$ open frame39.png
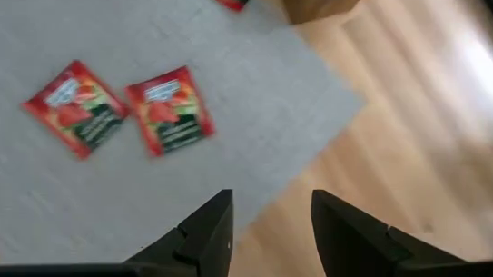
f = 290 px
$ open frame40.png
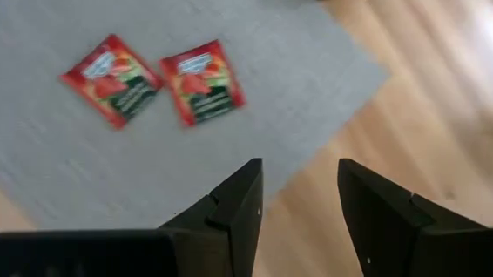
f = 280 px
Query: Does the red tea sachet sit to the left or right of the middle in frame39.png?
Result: left
